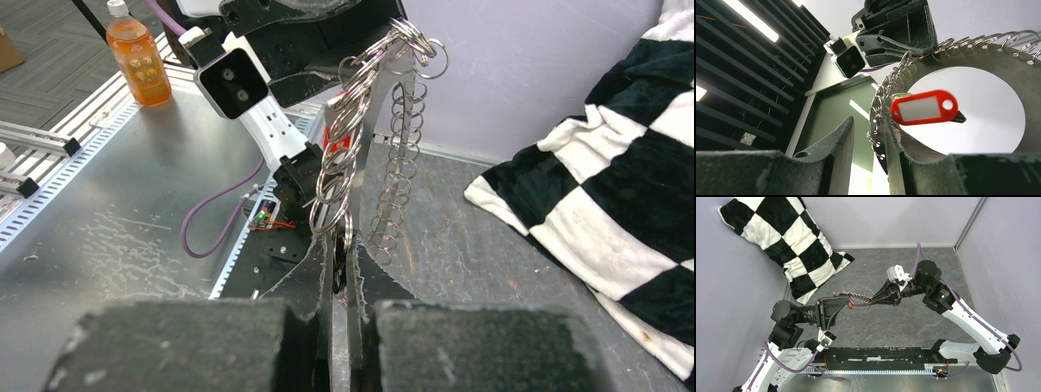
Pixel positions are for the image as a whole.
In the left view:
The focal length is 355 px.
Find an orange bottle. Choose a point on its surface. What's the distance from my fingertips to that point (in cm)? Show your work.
Where the fingertips would meet: at (341, 237), depth ≈ 15.0 cm
Orange bottle: at (138, 62), depth ≈ 68.7 cm
Ahead = object depth - fingertip depth = 68.7 - 15.0 = 53.7 cm
Right of the fingertips ≈ -40.5 cm
Down from the fingertips ≈ -28.3 cm
Total distance = √(ahead² + right² + down²) = √(53.7² + (-40.5)² + (-28.3)²) = 73.0 cm
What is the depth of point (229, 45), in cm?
25.9
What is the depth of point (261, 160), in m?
0.70
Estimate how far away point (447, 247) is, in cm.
62.1
